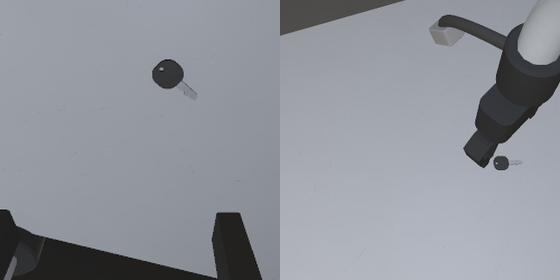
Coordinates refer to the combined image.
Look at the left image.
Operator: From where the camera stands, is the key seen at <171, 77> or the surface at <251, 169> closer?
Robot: The key seen at <171, 77>
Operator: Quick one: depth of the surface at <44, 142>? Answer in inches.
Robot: 11.8in
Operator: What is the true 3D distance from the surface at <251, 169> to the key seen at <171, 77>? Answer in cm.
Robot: 14.3cm
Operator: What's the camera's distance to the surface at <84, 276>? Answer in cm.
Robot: 64.0cm
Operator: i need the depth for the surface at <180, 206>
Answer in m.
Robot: 0.360m
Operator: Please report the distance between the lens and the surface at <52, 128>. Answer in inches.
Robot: 11.4in
